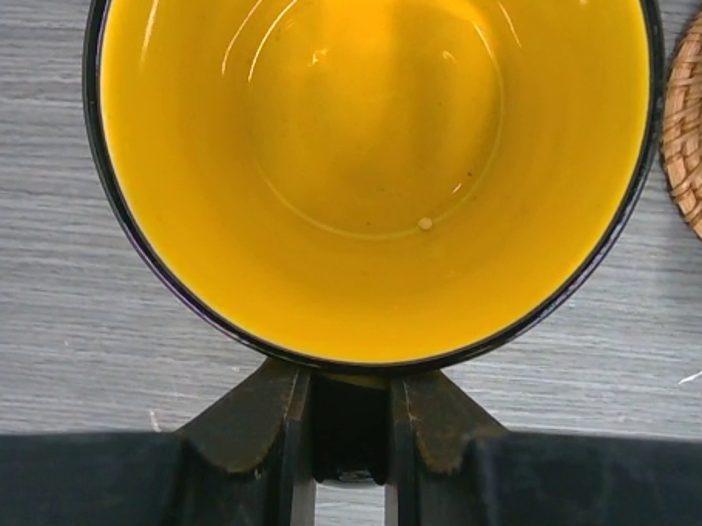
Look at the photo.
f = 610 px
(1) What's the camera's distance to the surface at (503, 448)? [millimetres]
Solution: The camera is 35mm from the surface at (503, 448).
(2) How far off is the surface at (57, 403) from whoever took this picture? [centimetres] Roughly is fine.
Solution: 21cm, roughly.
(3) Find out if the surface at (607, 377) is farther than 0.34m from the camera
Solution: no
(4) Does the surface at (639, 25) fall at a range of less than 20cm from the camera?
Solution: yes
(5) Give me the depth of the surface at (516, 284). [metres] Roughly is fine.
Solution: The depth is 0.11m.
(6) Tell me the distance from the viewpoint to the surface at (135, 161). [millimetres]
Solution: 102mm, roughly.
